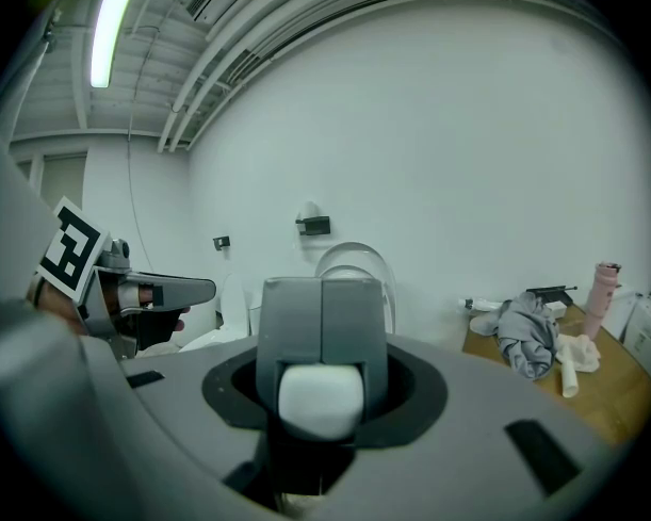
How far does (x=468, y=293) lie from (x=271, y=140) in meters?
1.542

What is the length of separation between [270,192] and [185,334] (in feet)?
5.562

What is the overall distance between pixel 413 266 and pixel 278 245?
879mm

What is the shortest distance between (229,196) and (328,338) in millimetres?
1733

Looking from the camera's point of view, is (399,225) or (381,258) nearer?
(381,258)

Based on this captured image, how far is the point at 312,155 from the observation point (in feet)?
2.782

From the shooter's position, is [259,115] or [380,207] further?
[259,115]

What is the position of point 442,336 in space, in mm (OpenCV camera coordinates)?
(607, 398, 695)

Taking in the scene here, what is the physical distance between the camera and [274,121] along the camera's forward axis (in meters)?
0.933

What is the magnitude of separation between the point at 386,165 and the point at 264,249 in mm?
1019

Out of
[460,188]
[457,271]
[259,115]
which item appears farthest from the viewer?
[259,115]

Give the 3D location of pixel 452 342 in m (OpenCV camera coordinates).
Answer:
(0.661, 0.435, 0.672)

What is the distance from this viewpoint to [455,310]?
0.647 m

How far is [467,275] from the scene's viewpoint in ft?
1.952

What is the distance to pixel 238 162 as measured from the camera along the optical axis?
3.998 feet

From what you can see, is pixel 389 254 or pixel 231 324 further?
pixel 231 324

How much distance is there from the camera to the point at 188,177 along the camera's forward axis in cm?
199.7

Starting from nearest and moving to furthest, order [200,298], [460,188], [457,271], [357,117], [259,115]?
[200,298]
[460,188]
[457,271]
[357,117]
[259,115]

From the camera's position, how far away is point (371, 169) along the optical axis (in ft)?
2.343

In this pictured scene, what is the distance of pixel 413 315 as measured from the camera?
75.9cm

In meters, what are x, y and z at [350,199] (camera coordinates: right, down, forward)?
(0.130, -0.318, 0.804)

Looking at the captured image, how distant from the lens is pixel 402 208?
68.7 cm

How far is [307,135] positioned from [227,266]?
1510 millimetres
